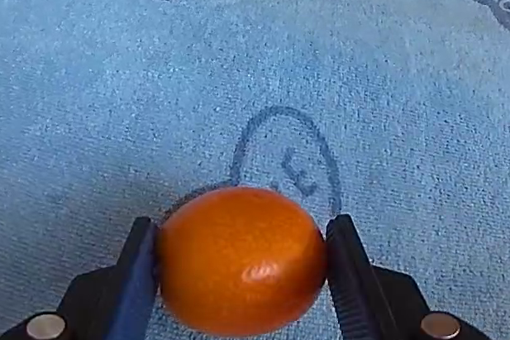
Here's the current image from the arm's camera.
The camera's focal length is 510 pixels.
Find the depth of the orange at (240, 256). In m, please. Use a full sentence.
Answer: The camera sees the orange at (240, 256) at a depth of 0.104 metres.
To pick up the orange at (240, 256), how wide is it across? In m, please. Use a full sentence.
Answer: A grasp on the orange at (240, 256) requires a jaw opening of about 0.037 metres.
